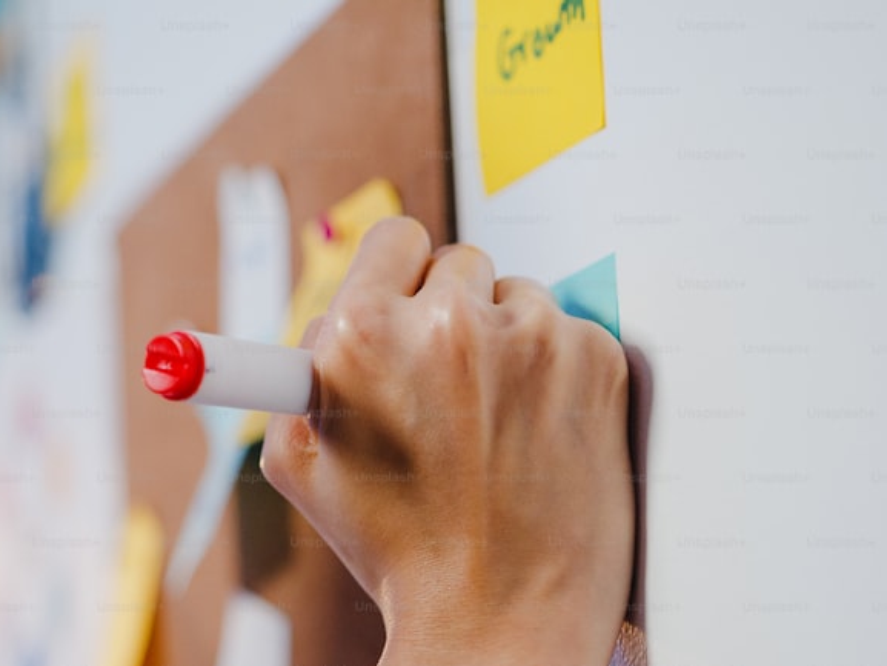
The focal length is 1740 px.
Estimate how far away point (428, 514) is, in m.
0.540
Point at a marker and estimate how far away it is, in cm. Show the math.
Pixel: (229, 372)
Edges: (143, 360), (312, 383)
Size in the image = √((312 − 143)² + (383 − 360)²) = 171 px
True size ≈ 5.2 cm
Depth = focal length × true size ÷ size in the image = 1740 × 5.2 ÷ 171 = 52.9 cm
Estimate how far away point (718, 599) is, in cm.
53.8
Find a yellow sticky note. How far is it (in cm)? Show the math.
Pixel: (328, 263)
Edges: (239, 439), (374, 177)
Size in the image = √((374 − 239)² + (439 − 177)²) = 295 px
True size ≈ 11.6 cm
Depth = focal length × true size ÷ size in the image = 1740 × 11.6 ÷ 295 = 68.4 cm
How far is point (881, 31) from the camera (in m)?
0.505
